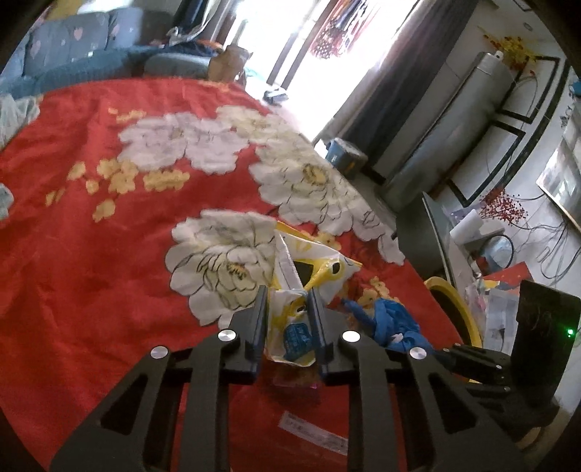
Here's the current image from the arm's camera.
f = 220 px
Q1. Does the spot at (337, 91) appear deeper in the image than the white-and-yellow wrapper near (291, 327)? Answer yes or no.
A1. Yes

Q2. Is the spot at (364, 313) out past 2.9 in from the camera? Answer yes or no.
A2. Yes

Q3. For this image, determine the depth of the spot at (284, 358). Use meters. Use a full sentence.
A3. The spot at (284, 358) appears at a camera distance of 0.109 m.

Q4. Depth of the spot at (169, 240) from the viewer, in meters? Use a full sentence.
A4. The spot at (169, 240) has a depth from the camera of 0.142 m.

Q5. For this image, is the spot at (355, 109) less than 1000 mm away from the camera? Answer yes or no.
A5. No

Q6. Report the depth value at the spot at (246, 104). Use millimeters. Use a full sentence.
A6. Looking through the camera, the spot at (246, 104) is about 382 mm away.

